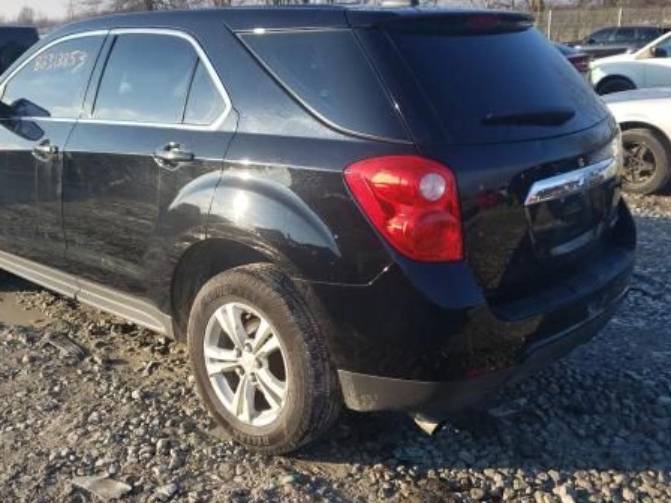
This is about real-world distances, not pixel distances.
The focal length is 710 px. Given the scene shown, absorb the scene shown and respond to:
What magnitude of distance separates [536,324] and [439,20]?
1.22 m

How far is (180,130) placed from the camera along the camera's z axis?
3.02 meters

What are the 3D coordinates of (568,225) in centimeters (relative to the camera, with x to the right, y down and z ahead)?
(90, -10, 283)

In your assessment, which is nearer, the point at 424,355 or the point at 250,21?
the point at 424,355

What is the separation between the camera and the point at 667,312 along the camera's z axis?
14.3 ft

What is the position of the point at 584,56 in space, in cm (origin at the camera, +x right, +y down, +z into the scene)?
(468, -368, 1355)

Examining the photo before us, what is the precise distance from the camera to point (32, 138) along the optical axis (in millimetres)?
3798

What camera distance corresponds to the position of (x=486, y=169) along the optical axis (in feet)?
8.13

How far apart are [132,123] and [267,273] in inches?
44.7

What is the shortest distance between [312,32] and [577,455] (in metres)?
1.99

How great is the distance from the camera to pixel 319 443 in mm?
3001

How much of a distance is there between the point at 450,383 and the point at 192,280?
4.00ft

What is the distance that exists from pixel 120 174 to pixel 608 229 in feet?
7.31

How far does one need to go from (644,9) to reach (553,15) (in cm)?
395

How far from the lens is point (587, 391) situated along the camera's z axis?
343 cm

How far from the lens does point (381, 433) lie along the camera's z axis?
3.08 m

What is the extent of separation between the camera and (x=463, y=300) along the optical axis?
240cm

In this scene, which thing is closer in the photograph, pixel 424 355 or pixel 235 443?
pixel 424 355

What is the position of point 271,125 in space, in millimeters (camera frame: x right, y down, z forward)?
(-247, -491, 2730)

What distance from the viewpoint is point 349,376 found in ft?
8.48

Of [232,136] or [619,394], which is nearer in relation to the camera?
[232,136]
